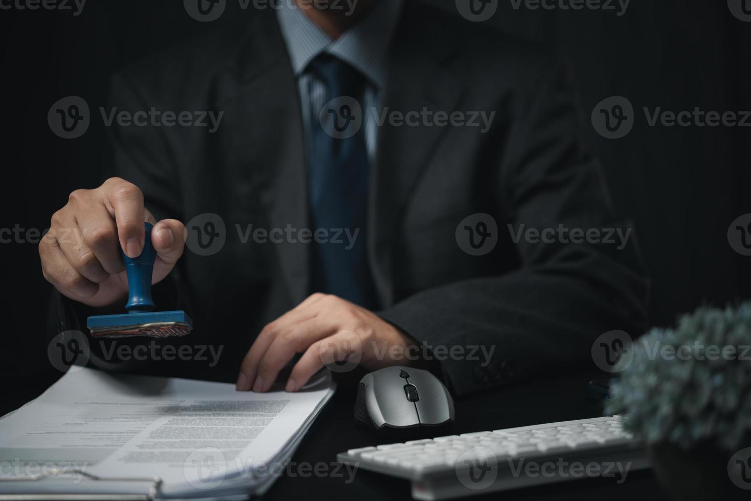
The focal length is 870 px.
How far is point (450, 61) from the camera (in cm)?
112.8
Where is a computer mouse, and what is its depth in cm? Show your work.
Position in the image: (402, 400)
Edges: (357, 397), (453, 402)
Size in the image = √((453 - 357)² + (402 - 397)²) = 96 px
True size ≈ 7.5 cm
Depth = focal length · true size / size in the image = 870 · 7.5 / 96 = 68.0 cm
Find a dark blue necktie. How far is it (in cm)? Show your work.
Position in the image: (339, 185)
Edges: (335, 57), (344, 298)
Size in the image = √((344 - 335)² + (298 - 57)²) = 241 px
True size ≈ 30.1 cm
Depth = focal length · true size / size in the image = 870 · 30.1 / 241 = 108.7 cm
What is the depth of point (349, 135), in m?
1.101
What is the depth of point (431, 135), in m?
1.081
